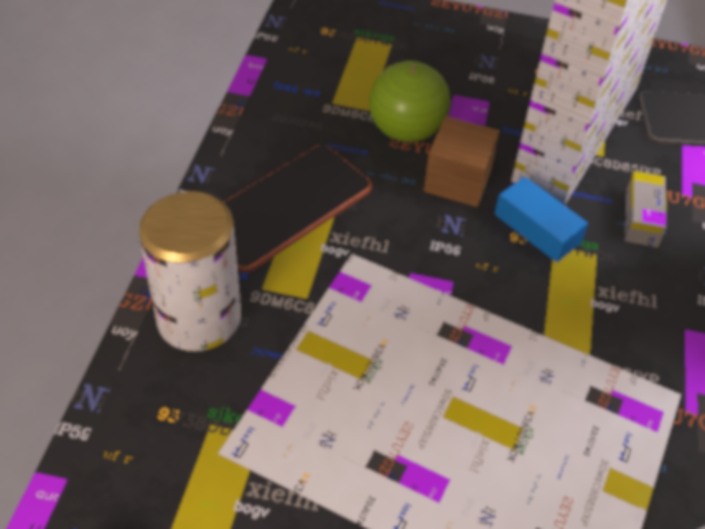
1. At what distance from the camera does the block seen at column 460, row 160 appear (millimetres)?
approx. 822 mm
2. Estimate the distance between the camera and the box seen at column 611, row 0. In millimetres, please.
approx. 683 mm
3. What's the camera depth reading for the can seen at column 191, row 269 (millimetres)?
approx. 669 mm
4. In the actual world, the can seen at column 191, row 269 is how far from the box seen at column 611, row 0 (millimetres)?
approx. 371 mm
